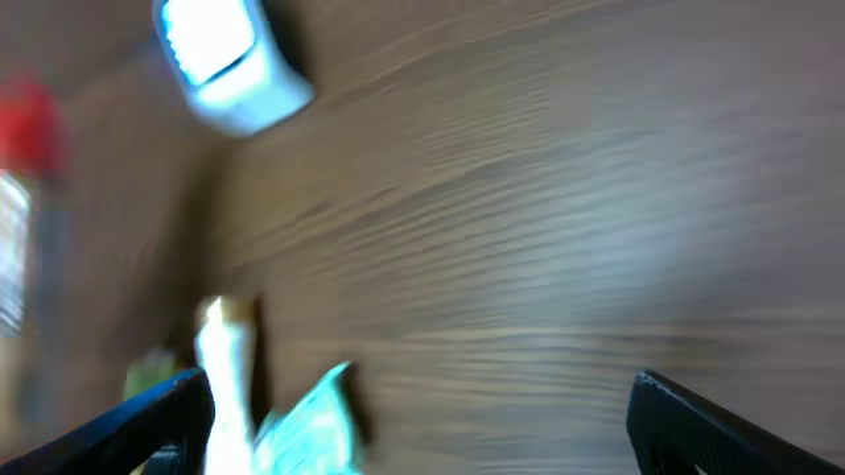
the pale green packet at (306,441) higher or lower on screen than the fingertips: lower
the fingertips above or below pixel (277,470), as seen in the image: above
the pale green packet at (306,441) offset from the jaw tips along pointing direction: 0.166 m
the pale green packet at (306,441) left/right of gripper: left
